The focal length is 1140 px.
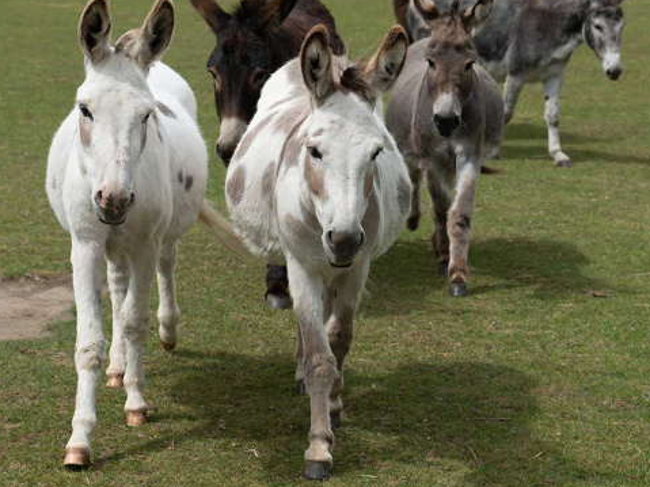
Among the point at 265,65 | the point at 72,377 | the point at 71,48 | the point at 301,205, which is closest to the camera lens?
the point at 301,205

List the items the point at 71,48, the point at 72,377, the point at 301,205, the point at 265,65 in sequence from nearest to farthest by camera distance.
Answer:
1. the point at 301,205
2. the point at 72,377
3. the point at 265,65
4. the point at 71,48

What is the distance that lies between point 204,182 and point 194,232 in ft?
8.48

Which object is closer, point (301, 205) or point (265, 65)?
point (301, 205)

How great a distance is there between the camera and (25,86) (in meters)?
13.5

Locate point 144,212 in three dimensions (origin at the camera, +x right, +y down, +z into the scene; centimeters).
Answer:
(-74, -13, 465)

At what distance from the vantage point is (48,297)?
21.5ft

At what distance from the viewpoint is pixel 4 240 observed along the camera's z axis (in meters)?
7.52

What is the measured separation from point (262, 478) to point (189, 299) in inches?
93.0

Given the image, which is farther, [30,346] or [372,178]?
[30,346]

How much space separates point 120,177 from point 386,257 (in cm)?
381

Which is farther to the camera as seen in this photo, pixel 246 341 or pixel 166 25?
pixel 246 341

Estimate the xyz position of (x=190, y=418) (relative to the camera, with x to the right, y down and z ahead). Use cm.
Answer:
(-59, 77, 504)

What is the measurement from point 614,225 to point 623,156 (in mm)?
2645

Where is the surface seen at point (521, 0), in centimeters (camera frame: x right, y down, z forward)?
(194, -240, 1119)

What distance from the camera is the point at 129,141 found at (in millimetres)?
4277

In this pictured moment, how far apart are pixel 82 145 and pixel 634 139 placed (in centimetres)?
824

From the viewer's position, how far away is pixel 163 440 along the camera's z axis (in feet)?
15.6

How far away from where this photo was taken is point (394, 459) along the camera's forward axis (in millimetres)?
4620

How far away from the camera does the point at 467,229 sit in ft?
23.1

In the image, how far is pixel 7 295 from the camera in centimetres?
656

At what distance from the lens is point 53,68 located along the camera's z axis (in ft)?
48.6

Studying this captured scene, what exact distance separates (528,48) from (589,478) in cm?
707
